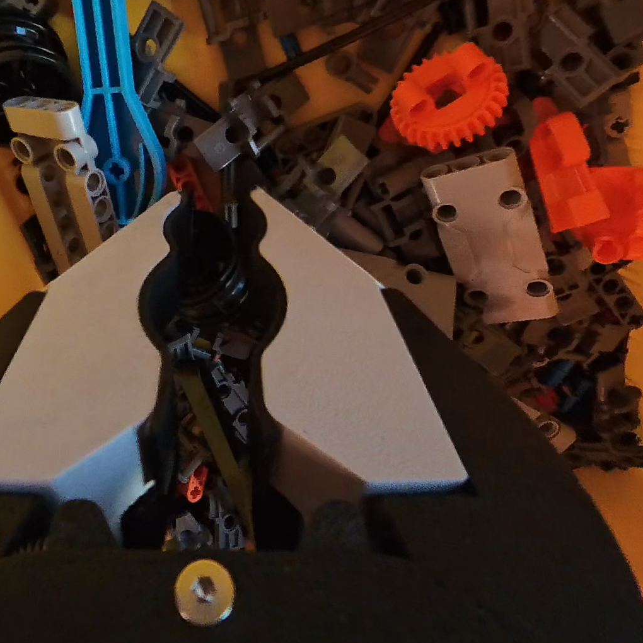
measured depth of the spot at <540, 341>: 19.4cm
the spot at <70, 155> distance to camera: 11.1cm
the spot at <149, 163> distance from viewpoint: 13.0cm
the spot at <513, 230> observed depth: 14.9cm
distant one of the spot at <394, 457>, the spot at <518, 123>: the spot at <518, 123>
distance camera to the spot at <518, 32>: 13.6cm
